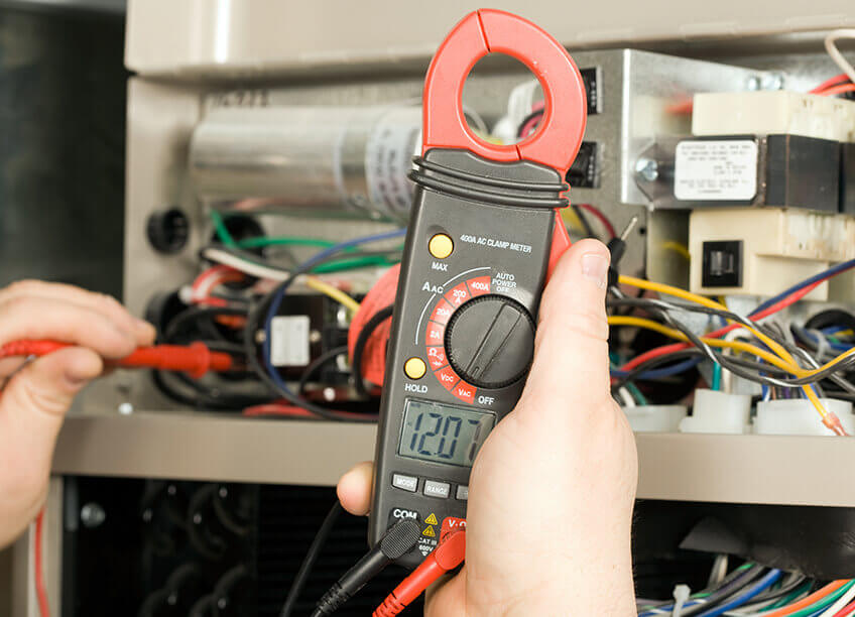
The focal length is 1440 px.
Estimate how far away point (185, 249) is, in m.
0.796
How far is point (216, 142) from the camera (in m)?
0.764
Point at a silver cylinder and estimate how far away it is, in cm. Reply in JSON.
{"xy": [307, 160], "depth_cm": 74.5}
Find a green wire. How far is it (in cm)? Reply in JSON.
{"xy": [284, 242], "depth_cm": 78.9}
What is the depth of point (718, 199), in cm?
62.4
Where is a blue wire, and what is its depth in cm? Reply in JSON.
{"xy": [287, 283], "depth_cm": 70.3}
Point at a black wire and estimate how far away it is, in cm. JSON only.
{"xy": [263, 373], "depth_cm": 69.8}
